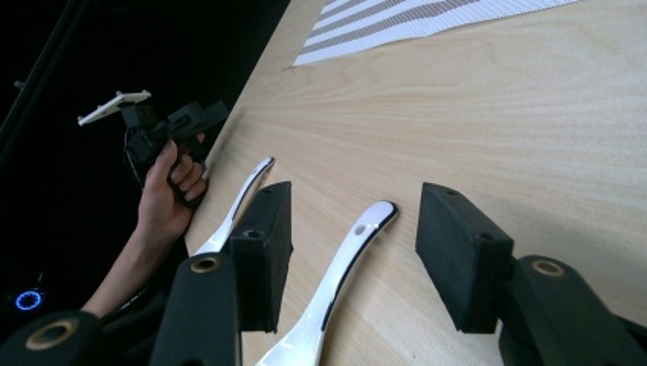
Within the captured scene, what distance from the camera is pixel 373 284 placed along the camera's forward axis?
15.6 cm

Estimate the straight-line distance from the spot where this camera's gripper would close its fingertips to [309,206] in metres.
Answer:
0.122

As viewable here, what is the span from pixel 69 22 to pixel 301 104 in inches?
36.05

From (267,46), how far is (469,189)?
506 millimetres

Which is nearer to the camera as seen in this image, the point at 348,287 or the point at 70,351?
the point at 70,351

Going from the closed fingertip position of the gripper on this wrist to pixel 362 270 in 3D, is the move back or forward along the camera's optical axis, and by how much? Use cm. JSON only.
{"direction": "forward", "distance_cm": 5.4}

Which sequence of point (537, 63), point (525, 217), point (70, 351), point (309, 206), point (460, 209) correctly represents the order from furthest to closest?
1. point (309, 206)
2. point (537, 63)
3. point (525, 217)
4. point (460, 209)
5. point (70, 351)

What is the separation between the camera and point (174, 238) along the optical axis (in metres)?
0.454

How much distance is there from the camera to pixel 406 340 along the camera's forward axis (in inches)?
5.13

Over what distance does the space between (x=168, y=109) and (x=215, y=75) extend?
18.8 cm

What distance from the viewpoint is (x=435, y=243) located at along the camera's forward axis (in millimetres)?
90

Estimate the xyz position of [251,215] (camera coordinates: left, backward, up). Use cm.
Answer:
(1.8, -8.2, -0.8)

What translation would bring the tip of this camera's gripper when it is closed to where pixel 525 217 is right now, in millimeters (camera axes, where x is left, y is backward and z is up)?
(-62, -2, -5)

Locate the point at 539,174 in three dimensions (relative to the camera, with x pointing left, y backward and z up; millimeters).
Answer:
(-77, -117, 3)

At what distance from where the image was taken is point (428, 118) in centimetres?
17.5

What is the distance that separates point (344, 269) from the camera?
0.157 metres

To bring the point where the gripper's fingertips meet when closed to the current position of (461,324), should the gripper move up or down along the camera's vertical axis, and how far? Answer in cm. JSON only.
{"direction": "down", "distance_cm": 2.6}

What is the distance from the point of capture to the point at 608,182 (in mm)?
100

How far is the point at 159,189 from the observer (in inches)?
16.49

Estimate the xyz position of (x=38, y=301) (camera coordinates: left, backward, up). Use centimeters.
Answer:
(90.5, -105.0, -37.8)

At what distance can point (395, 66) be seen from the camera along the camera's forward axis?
0.723 ft

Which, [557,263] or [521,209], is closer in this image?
[557,263]

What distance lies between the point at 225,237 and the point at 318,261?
13.8 centimetres

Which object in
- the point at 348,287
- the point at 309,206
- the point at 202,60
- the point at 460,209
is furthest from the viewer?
the point at 202,60

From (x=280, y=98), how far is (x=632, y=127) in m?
0.332

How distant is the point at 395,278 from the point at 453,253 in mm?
74
